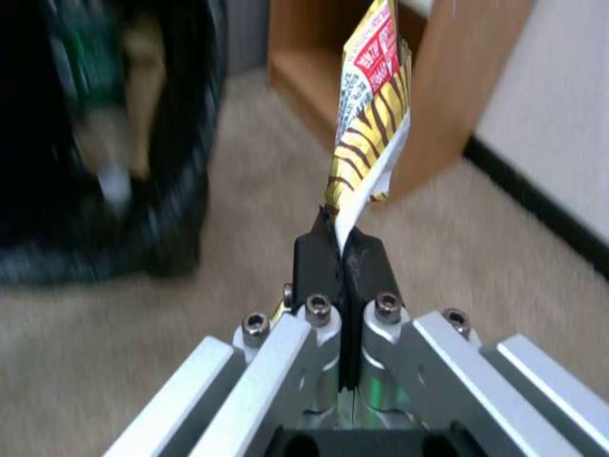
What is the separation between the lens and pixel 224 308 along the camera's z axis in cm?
43.5

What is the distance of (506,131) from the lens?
67.5cm

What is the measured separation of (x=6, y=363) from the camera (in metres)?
0.357

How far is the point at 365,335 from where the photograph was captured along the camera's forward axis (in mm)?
93

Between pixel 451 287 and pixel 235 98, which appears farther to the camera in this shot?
pixel 235 98

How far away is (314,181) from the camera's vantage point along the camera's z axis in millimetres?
607

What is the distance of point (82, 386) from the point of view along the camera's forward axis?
356mm

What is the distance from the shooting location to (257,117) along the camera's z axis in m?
0.689

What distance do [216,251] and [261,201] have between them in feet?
0.374

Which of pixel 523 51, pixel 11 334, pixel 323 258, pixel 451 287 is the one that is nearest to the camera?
pixel 323 258

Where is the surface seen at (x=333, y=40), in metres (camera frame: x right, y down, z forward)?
(0.077, -0.387, 0.845)

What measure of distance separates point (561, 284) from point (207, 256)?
0.628 metres

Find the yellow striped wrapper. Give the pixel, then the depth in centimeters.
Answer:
(371, 120), 12.6 centimeters

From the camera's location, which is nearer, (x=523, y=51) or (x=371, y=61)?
(x=371, y=61)

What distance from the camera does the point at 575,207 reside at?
24.13 inches

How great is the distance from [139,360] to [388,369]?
0.382m

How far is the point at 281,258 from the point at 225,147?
0.770 feet

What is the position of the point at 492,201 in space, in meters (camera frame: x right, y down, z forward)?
(0.404, -0.044, 0.662)
